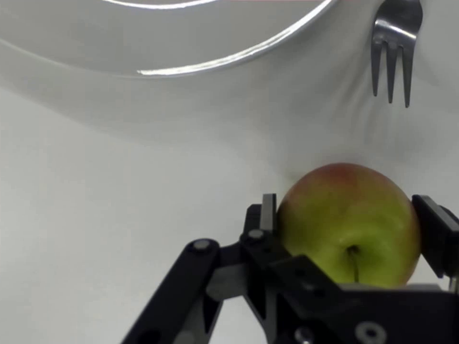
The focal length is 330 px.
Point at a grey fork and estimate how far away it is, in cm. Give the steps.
Location: (398, 28)
Edge pixels: (370, 47), (413, 54)
Size in pixels = √((413 − 370)² + (54 − 47)²) = 44 px
Real size ≈ 2.4 cm
Distance = focal length × real size / size in pixels = 330 × 2.4 / 44 = 18.0 cm
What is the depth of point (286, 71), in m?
0.18
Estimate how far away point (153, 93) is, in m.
0.18
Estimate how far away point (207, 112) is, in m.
0.18
